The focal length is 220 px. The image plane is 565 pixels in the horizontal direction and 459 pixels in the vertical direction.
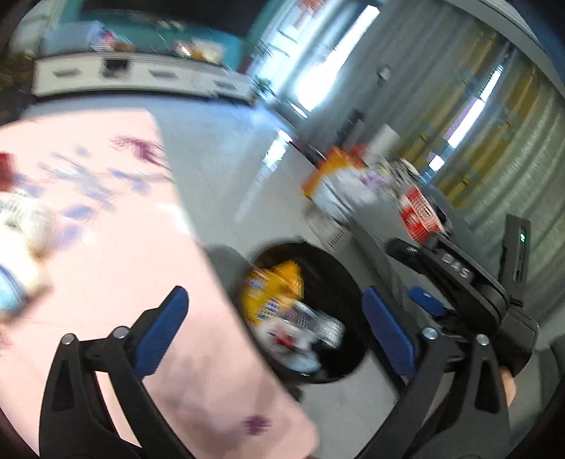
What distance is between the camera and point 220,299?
0.757ft

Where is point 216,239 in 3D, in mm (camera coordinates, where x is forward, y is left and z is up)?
(825, 224, -45)

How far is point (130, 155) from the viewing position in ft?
0.974

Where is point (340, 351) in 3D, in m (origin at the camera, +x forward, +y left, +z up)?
(0.309, -0.113, -0.208)

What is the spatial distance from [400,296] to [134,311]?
27.79 inches

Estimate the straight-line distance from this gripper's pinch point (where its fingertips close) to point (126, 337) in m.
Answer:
0.090

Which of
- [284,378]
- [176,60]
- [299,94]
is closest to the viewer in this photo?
[284,378]

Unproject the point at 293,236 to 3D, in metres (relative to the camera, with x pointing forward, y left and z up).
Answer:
(1.062, -0.095, -0.041)

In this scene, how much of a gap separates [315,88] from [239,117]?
125.9 centimetres

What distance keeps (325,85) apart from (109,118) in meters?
2.170

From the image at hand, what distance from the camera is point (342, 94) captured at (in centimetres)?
180.9

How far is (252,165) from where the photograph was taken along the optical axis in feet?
4.401

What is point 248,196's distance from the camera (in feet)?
3.598

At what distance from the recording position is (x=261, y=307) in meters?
0.323

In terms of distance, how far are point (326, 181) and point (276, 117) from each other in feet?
5.733

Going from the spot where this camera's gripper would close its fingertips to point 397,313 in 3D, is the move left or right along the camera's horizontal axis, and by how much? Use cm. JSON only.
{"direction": "right", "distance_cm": 5.5}

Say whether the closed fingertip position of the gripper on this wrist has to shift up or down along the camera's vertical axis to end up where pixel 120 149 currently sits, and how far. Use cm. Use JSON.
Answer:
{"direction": "up", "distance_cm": 17.1}

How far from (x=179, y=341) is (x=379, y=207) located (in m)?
0.804

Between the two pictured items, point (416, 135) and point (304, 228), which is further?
point (416, 135)

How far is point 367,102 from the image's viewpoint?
62.61 inches

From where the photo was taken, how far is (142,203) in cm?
25.6

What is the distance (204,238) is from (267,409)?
0.698 metres

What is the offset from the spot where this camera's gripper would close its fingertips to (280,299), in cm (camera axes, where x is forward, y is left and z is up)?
(21.0, -1.1, -8.2)

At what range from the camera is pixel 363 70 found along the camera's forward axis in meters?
1.577

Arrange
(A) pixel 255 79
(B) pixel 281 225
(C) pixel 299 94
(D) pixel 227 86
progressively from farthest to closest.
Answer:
(C) pixel 299 94 → (A) pixel 255 79 → (D) pixel 227 86 → (B) pixel 281 225

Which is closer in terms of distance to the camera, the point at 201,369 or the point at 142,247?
the point at 201,369

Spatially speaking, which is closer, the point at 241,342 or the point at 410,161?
the point at 241,342
